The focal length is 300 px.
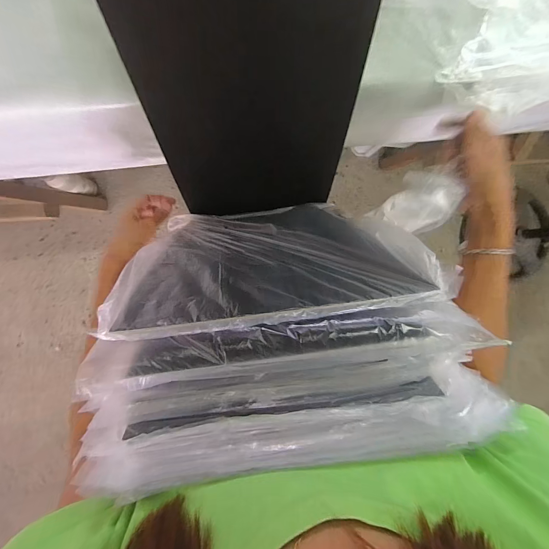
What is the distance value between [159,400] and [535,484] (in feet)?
0.894

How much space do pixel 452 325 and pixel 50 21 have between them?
0.515 metres

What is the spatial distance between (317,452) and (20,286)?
1.279 m

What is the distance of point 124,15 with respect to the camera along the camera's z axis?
0.306 meters

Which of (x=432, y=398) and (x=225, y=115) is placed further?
(x=225, y=115)

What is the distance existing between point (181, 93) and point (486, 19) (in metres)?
0.384

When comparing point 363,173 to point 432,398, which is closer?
point 432,398

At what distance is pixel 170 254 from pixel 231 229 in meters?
0.120

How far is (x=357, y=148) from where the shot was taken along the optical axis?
3.834ft

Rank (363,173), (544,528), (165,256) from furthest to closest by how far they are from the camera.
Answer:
(363,173), (165,256), (544,528)

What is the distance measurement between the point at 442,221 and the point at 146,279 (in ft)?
1.213

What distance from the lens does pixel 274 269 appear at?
0.287 m

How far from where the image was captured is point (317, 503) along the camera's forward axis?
0.612 ft

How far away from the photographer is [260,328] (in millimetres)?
223

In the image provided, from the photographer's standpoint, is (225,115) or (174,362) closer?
(174,362)

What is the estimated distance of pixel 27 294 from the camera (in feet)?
3.502

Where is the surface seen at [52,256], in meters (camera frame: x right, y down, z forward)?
(-0.800, -0.065, 1.089)

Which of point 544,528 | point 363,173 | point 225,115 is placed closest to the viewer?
point 544,528

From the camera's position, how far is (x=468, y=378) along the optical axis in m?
0.241

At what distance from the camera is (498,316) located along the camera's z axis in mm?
372

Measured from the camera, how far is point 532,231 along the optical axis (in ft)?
3.933

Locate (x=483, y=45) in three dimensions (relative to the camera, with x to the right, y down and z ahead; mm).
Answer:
(251, -275, 362)

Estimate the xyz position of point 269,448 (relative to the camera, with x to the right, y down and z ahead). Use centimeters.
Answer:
(-0.3, 13.0, 22.4)
